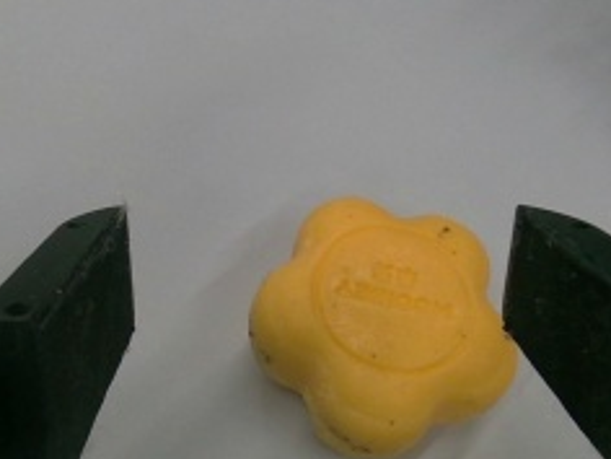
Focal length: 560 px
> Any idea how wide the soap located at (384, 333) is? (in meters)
It's about 0.062 meters across.
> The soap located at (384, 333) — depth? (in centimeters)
Depth: 12.8 centimeters.
